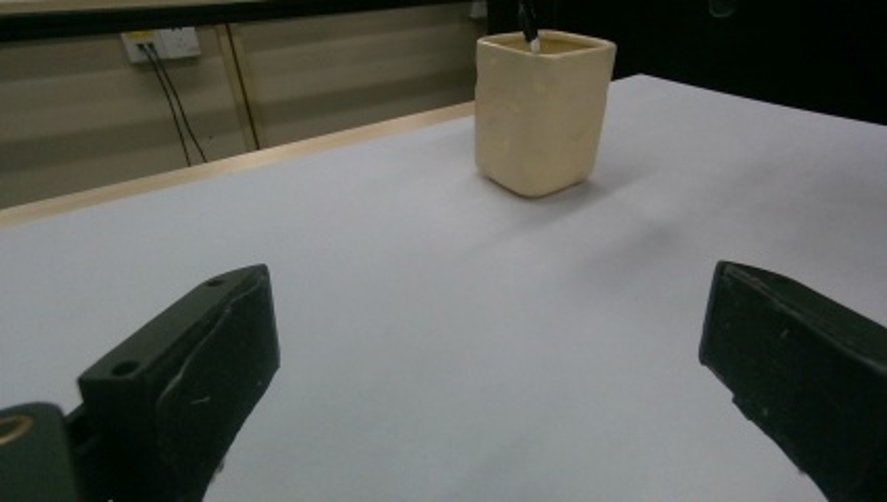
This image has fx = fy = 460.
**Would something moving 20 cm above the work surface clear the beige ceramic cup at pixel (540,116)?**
yes

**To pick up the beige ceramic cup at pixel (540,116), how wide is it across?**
10 cm

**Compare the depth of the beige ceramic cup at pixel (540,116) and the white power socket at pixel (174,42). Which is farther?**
the white power socket

